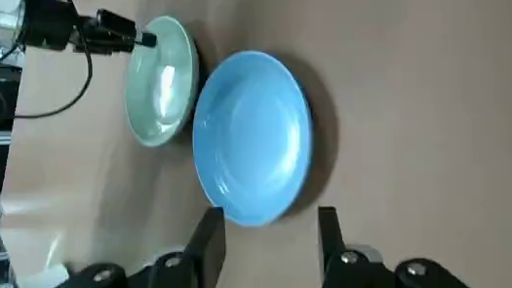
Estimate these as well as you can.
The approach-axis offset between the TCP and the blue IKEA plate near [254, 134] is 29.9 centimetres.
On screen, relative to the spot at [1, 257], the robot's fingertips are higher.
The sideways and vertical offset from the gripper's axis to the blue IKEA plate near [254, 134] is 4.0 centimetres to the left and 3.4 centimetres down.
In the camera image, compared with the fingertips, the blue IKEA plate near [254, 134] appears higher.
